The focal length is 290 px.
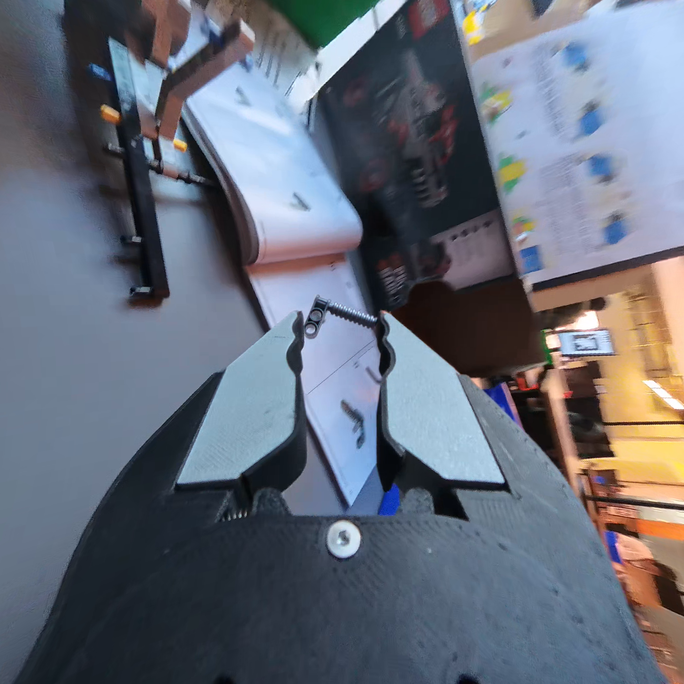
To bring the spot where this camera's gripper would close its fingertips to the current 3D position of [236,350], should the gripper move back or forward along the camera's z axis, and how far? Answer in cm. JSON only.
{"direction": "forward", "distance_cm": 2.8}

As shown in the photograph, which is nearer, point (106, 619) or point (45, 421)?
point (106, 619)

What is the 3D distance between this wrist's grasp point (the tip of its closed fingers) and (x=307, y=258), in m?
0.111

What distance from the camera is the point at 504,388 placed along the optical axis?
0.298 m

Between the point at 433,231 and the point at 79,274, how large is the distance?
0.845 ft

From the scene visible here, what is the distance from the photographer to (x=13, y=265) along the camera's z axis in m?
0.113

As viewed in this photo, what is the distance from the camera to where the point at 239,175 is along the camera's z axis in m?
0.180

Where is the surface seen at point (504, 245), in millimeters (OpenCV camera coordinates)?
(135, -80, 239)

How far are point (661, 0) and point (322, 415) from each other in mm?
609

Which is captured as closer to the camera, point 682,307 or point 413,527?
point 413,527

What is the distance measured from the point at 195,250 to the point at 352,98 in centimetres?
25.2

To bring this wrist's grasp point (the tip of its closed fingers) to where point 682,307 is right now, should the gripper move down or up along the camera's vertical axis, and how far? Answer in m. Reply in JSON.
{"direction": "up", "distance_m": 0.540}

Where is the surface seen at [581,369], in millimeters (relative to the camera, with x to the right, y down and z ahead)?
(3435, 396, 4120)

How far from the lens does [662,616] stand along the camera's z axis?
3730 mm

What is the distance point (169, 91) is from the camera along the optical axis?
138 mm

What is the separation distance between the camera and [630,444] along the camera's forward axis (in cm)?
459.5

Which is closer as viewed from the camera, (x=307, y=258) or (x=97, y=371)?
(x=97, y=371)

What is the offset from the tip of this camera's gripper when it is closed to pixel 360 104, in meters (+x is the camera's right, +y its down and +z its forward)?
(0.019, -0.227, 0.138)

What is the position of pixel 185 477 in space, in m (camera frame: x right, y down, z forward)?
(-0.034, 0.030, 0.063)

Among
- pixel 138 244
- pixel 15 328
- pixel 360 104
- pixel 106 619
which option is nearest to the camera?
pixel 106 619

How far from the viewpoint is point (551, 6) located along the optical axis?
53.46 inches

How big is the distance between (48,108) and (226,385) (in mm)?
161

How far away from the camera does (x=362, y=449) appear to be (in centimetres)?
25.5

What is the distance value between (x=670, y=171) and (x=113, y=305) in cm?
57.0

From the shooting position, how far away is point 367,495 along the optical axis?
25.1 centimetres

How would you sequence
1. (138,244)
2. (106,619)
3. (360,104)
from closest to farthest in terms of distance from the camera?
(106,619), (138,244), (360,104)

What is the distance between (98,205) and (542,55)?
1.624 ft
